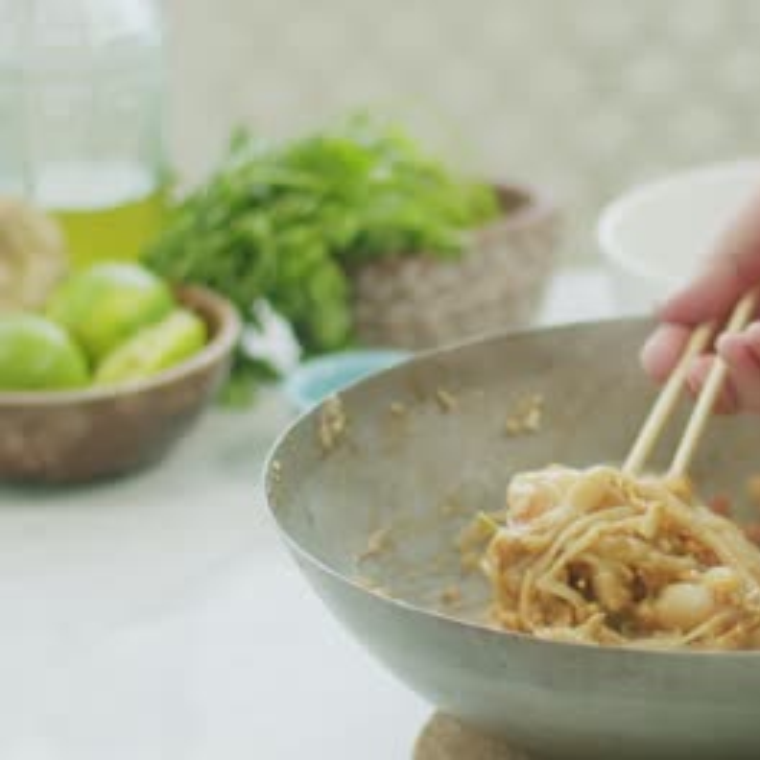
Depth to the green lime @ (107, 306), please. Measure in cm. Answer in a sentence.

The range from the camera to the green lime @ (107, 306) is 145 centimetres.

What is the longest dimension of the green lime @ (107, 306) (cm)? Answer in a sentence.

Along its longest axis, the green lime @ (107, 306) measures 6 centimetres.

